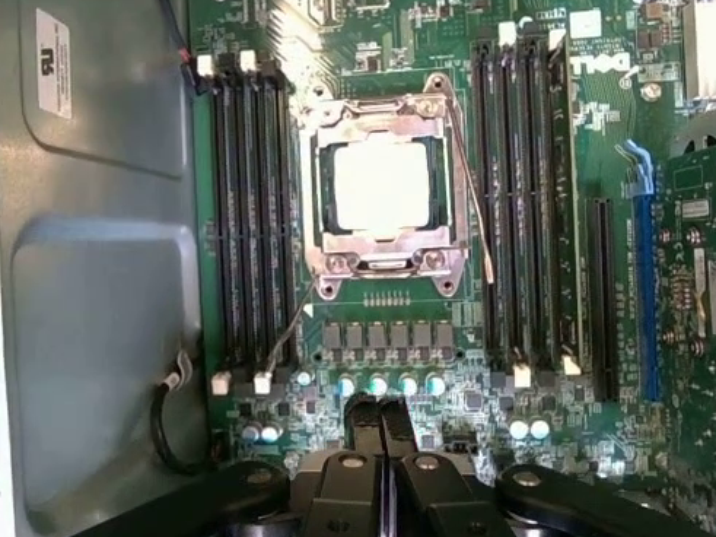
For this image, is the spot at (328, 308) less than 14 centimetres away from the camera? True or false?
False.
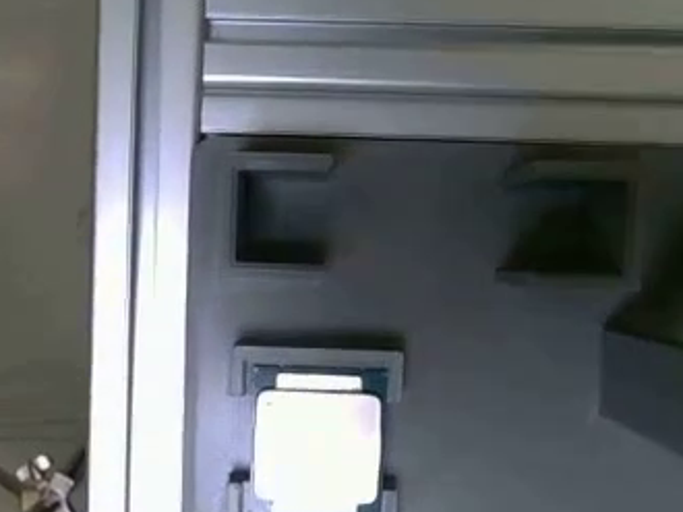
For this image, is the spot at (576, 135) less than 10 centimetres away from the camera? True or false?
False.
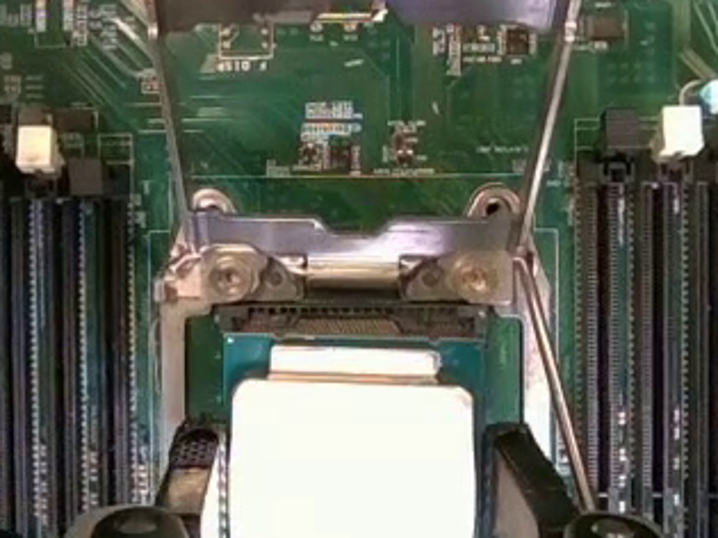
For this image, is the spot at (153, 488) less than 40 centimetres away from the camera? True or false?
True.
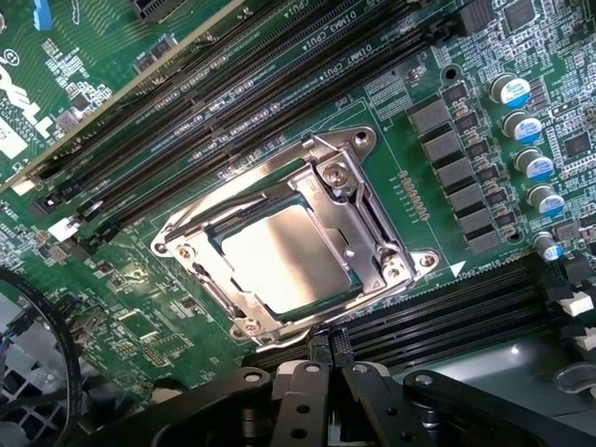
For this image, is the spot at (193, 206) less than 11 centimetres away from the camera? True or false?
False.
